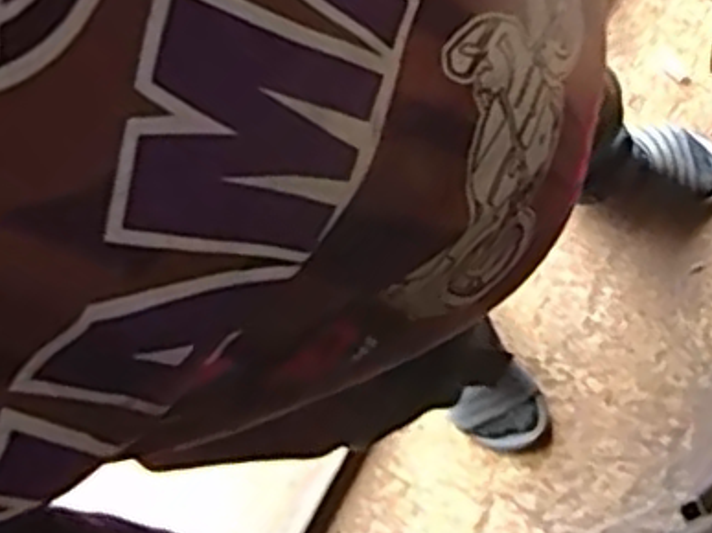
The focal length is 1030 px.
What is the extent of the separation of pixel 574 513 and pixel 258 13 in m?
1.078

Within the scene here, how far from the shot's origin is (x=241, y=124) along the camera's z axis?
26.7 centimetres

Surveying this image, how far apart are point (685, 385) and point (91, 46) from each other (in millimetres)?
1121

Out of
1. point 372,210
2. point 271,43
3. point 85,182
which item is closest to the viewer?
point 85,182

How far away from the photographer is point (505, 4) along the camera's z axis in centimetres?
31.4

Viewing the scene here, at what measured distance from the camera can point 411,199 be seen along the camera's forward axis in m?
0.311

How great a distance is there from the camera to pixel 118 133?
9.28 inches

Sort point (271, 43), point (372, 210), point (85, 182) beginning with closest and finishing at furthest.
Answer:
point (85, 182)
point (271, 43)
point (372, 210)

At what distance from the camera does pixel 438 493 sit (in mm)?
1280

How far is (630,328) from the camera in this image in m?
1.261

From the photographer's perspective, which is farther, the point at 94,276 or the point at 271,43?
the point at 271,43

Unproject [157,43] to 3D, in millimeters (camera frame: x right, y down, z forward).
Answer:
(-40, -49, 241)

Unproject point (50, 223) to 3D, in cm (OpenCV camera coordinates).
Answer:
(-5.6, -0.8, 22.1)

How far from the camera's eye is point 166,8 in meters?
0.240

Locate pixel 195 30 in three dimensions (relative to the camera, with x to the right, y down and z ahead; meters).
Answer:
(-0.033, -0.053, 0.248)

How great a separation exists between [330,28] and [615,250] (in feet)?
3.506

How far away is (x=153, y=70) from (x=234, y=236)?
0.167ft

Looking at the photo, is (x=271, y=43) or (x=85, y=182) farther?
(x=271, y=43)

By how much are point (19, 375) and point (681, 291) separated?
3.682ft

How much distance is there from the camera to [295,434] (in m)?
0.593

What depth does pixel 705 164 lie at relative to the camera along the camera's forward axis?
1.252m

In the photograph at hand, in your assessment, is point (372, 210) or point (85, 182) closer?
point (85, 182)
